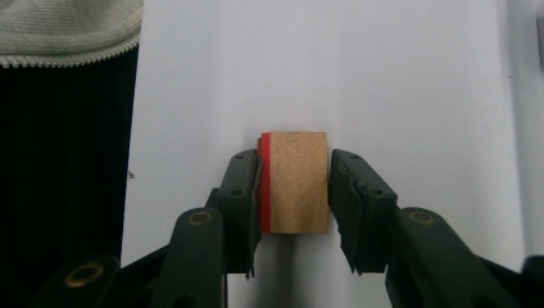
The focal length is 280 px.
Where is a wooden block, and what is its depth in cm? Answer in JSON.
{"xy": [295, 184], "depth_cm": 8.7}
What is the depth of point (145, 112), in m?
0.121
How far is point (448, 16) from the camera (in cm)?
11.7
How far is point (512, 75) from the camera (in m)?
0.114
